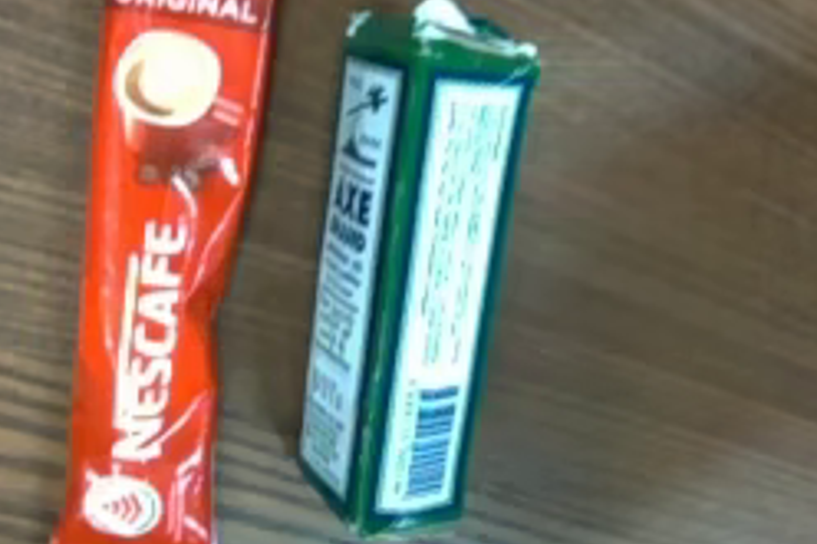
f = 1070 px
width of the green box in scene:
3.4 cm
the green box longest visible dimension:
10.0 cm
